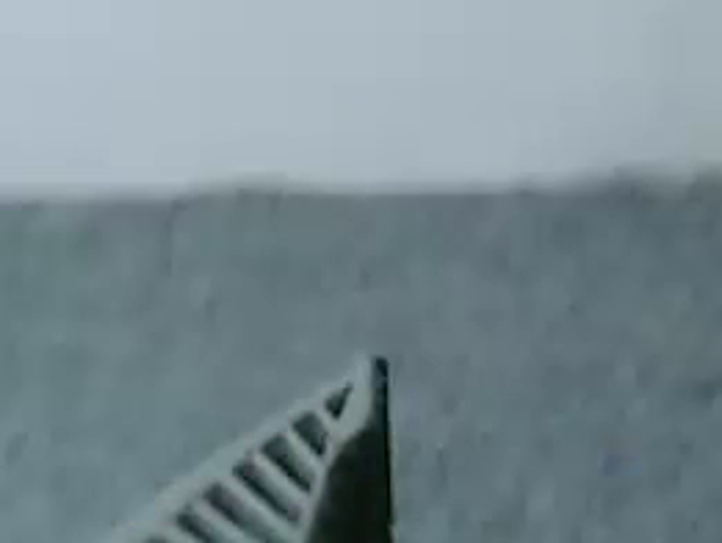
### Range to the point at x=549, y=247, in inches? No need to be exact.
roughly 18 in

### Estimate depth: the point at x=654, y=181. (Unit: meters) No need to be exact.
roughly 0.48 m

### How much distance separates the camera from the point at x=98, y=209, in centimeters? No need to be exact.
roughly 51 cm

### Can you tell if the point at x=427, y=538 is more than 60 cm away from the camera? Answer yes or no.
no

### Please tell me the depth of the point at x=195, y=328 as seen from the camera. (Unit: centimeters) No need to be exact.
roughly 46 cm

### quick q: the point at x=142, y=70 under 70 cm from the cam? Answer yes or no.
yes

